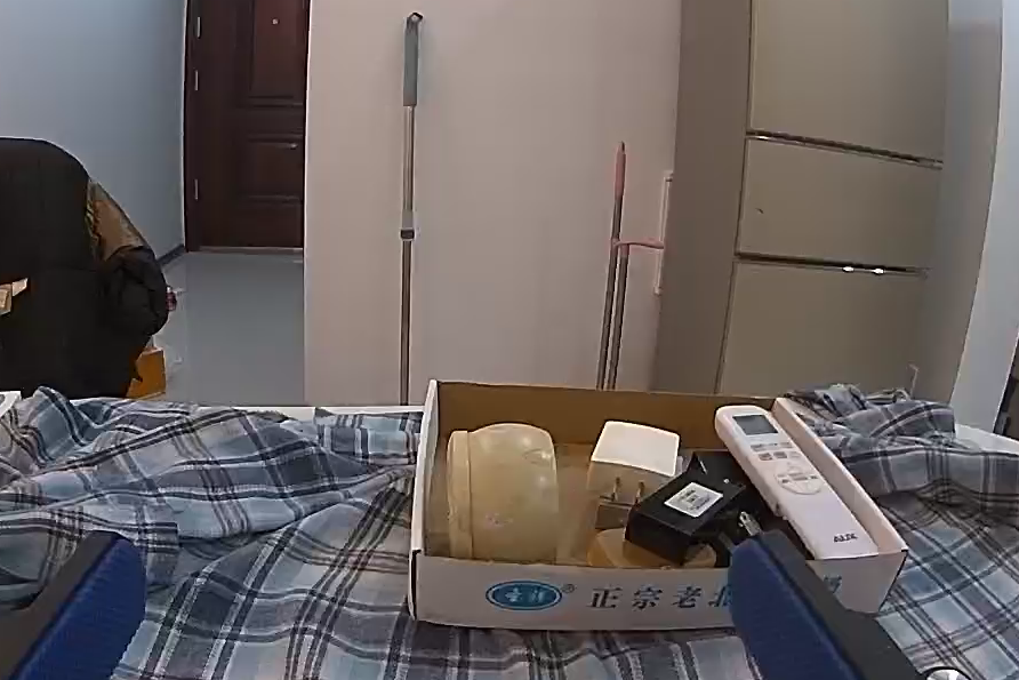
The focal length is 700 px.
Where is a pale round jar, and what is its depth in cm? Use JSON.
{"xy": [504, 493], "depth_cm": 28.4}
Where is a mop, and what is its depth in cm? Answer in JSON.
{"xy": [408, 199], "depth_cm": 173.4}
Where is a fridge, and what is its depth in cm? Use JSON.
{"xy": [829, 74], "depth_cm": 118.6}
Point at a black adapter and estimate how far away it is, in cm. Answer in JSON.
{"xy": [690, 514], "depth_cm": 31.1}
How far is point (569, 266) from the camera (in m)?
1.789
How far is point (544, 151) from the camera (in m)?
1.710
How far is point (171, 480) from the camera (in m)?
0.348
